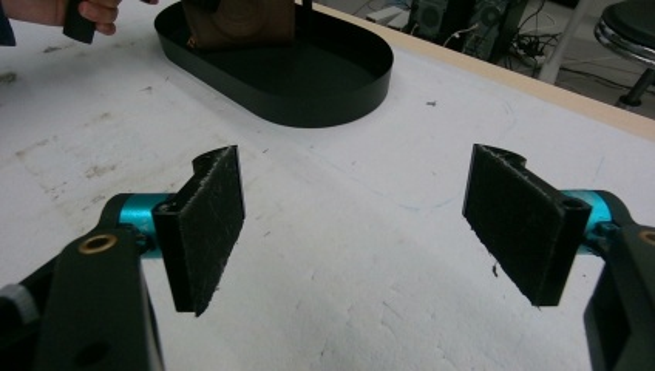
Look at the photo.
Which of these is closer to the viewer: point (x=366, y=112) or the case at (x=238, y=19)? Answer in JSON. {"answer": "point (x=366, y=112)"}
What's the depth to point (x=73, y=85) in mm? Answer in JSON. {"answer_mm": 339}
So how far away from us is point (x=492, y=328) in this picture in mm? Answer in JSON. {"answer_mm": 175}
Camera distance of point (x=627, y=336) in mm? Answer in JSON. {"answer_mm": 58}
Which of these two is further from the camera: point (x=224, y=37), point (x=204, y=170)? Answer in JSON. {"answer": "point (x=224, y=37)"}
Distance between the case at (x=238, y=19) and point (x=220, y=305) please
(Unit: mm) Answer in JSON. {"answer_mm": 300}
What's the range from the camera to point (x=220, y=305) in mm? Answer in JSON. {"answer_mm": 184}
